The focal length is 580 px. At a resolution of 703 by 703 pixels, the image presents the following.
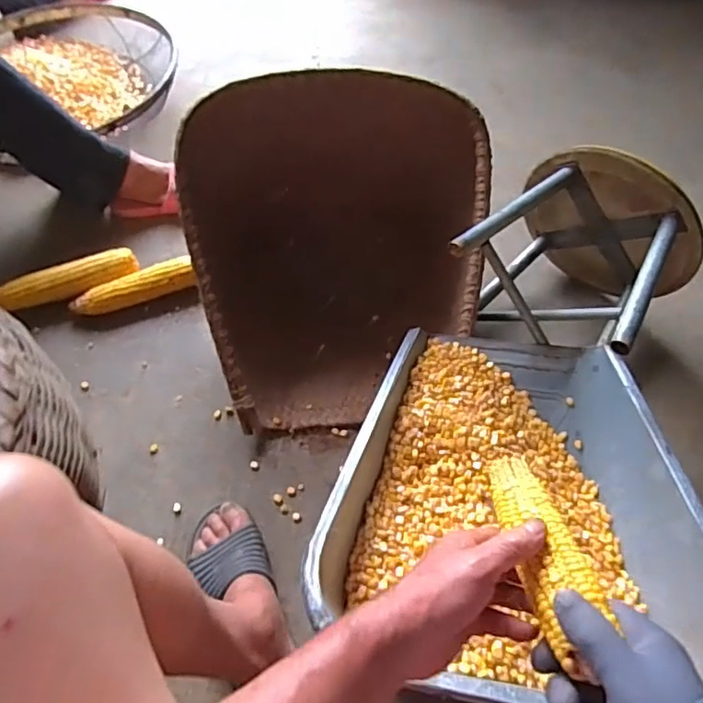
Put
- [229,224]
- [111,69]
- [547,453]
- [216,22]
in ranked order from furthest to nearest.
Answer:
1. [216,22]
2. [111,69]
3. [229,224]
4. [547,453]

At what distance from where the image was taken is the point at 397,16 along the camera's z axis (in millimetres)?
1503

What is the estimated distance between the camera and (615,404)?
76.7 centimetres

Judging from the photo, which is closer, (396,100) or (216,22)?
(396,100)

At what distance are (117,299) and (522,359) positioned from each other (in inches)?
26.94

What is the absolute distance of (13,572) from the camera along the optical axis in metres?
0.361

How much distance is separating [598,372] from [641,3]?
1.174 m

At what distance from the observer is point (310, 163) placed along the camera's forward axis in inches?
36.02

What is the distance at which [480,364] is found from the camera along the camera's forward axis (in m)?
0.856

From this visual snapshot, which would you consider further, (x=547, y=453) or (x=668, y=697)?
(x=547, y=453)

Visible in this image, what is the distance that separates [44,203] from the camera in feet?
3.795

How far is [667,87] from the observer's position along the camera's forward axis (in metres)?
1.319

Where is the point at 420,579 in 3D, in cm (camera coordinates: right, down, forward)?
(4.7, 15.2, 39.7)

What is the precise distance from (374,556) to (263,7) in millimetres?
1466

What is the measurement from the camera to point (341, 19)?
4.952 ft

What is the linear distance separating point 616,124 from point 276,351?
96.3 centimetres

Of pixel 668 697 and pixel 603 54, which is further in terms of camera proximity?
pixel 603 54

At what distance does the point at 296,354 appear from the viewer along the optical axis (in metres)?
0.982

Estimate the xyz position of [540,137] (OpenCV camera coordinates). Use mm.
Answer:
(424, -480, 1262)

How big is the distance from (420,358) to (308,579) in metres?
0.379

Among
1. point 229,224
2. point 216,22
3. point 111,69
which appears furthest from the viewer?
point 216,22

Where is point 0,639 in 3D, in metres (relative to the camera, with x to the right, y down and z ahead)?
(-0.202, 0.165, 0.354)

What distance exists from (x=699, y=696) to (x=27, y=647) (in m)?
0.391
